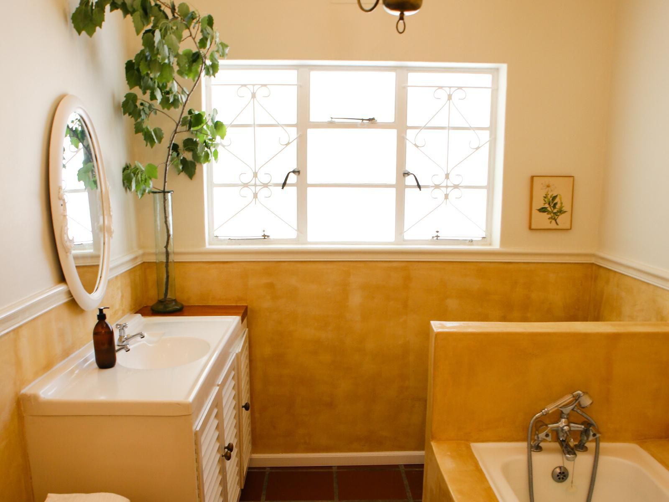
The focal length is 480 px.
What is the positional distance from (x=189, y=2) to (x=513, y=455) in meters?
2.57

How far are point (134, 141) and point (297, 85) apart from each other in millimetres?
912

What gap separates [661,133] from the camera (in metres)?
2.15

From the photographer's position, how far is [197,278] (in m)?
2.61

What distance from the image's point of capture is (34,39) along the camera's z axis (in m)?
1.57

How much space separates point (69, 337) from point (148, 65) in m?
1.17

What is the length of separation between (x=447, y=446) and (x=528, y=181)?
1.49 meters

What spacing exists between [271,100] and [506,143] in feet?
4.27

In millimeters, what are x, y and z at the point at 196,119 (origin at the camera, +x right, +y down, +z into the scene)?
(-669, -635, 2324)

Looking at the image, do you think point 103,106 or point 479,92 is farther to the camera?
point 479,92

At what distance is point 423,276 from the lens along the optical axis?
266cm

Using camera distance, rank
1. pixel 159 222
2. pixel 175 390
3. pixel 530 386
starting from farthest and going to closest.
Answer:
pixel 159 222 → pixel 530 386 → pixel 175 390

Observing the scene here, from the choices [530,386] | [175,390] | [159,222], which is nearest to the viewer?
[175,390]

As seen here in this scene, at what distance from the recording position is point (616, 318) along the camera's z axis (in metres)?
2.47

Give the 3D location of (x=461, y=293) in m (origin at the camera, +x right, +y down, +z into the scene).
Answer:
(0.71, 0.24, 2.68)

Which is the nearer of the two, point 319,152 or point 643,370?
point 643,370

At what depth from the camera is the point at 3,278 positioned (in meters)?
1.39

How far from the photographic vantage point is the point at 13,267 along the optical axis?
1432mm

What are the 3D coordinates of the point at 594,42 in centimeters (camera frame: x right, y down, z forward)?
(137, -110, 253)

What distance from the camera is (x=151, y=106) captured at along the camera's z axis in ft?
7.60

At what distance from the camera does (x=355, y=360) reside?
2.70 metres

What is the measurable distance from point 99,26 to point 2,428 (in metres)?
1.43
